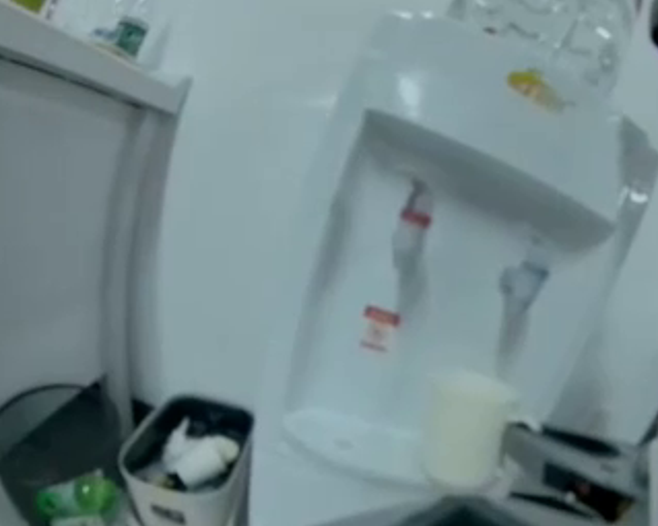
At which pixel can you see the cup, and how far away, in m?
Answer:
x=467, y=430, 0.213 metres
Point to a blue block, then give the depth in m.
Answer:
I can't find the blue block in this picture.
